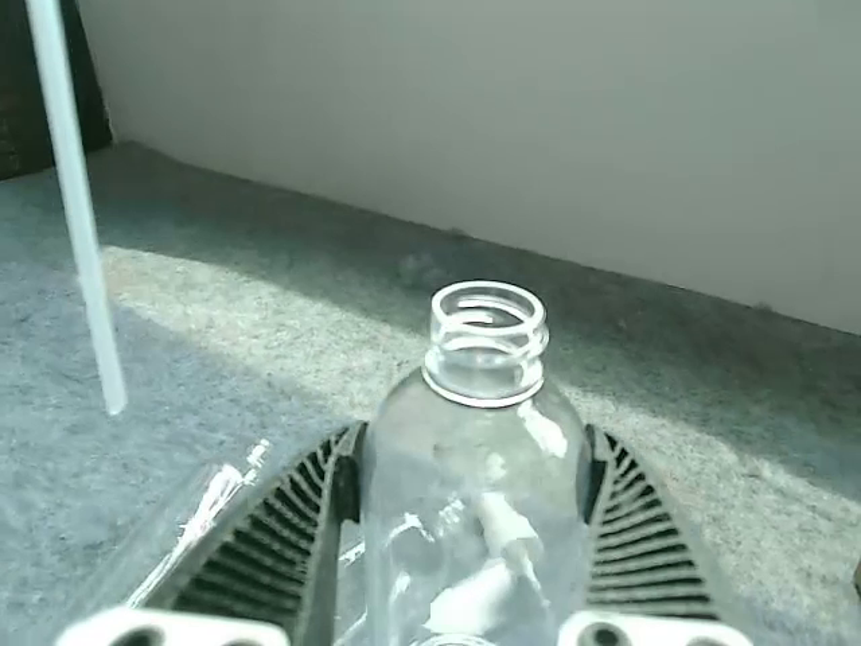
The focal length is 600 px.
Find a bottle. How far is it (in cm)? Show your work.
Position in the image: (476, 451)
Edge pixels: (363, 463), (589, 463)
Apparent span = 589 − 363 = 226 px
True span ≈ 4.3 cm
Distance from the camera = focal length × true span / apparent span = 600 × 4.3 / 226 = 11.4 cm
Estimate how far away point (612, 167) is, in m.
0.447
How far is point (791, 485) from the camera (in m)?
0.304
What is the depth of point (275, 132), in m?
0.587
